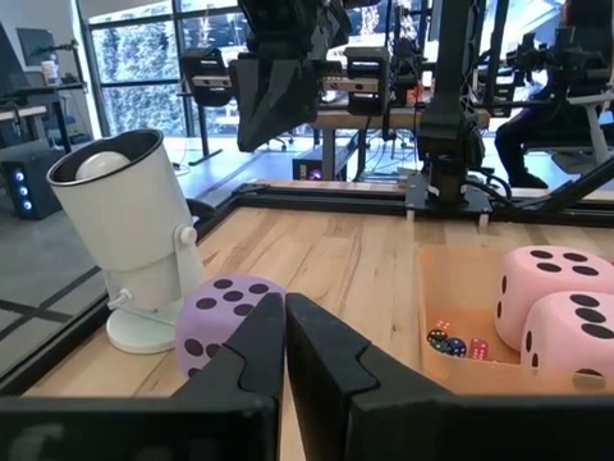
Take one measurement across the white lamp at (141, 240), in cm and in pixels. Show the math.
Real size ~ 9.2 cm
Endpoints: (95, 259), (191, 222)
Apparent size = sqrt((191 - 95)**2 + (259 - 222)**2) = 103 px
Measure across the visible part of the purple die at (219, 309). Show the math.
Real size ~ 9.1 cm
Endpoints: (175, 349), (256, 277)
Apparent size = sqrt((256 - 175)**2 + (349 - 277)**2) = 108 px
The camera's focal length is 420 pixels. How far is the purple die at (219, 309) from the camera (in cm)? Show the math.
Depth = focal length * real size / apparent size = 420 * 9.1 / 108 = 35.4 cm
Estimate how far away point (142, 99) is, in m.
5.158
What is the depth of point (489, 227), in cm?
63.0
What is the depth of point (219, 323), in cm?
31.2
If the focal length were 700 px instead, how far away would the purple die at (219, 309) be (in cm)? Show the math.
Depth = focal length * real size / apparent size = 700 * 9.1 / 108 = 59.0 cm
